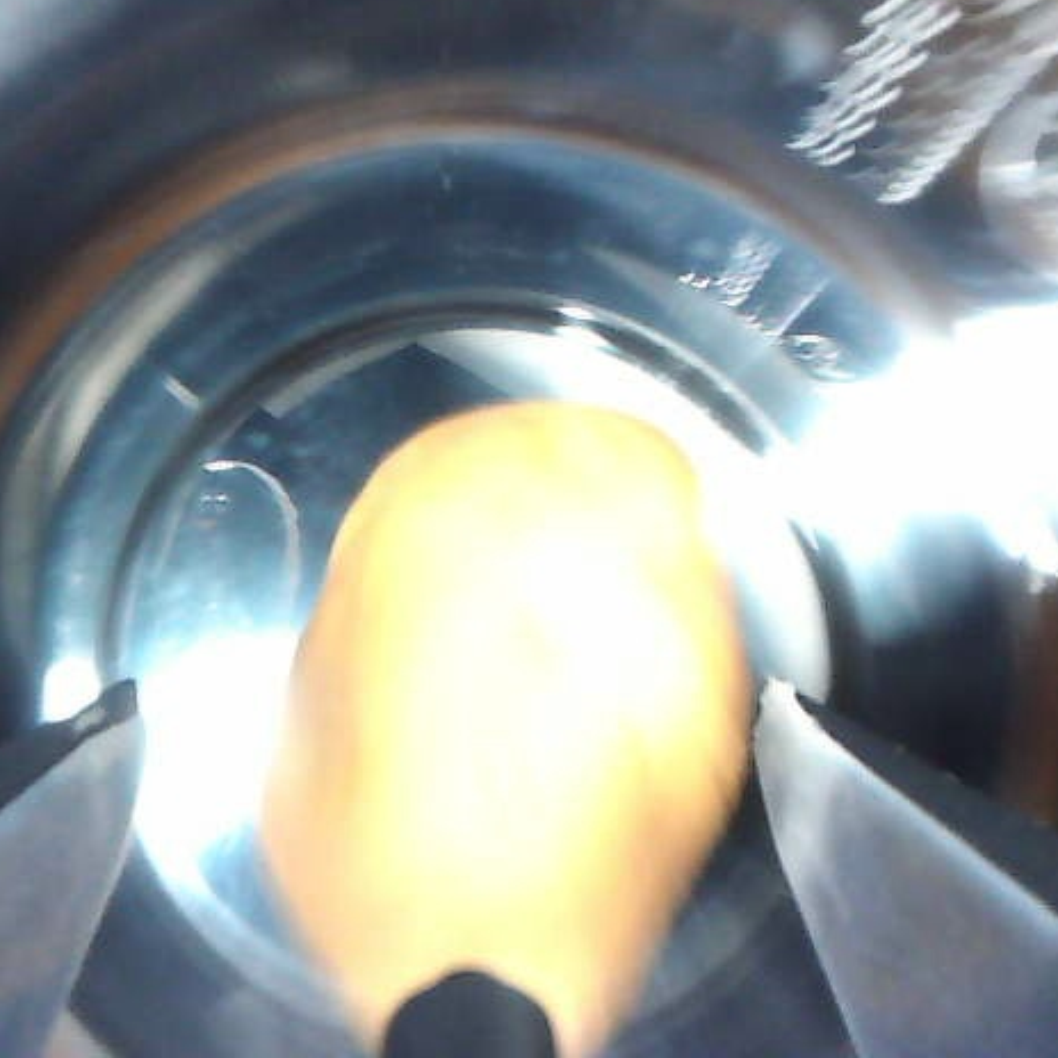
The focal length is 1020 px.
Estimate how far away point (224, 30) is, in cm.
13.2
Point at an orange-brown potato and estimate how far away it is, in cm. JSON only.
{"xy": [509, 767], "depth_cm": 11.5}
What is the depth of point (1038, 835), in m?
0.09
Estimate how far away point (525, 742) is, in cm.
11.6
